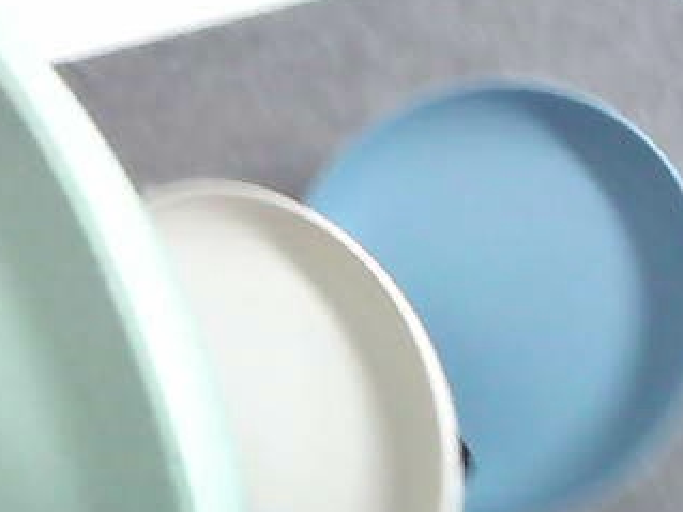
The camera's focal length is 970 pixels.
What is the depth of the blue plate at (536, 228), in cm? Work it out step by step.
Actual span ~ 17.6 cm
Opposite edges: (447, 93), (632, 470)
Apparent span = sqrt((632 - 447)**2 + (470 - 93)**2) = 420 px
Depth = focal length * actual span / apparent span = 970 * 17.6 / 420 = 40.6 cm
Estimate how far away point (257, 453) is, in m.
0.360
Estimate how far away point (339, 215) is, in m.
0.457
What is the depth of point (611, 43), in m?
0.772
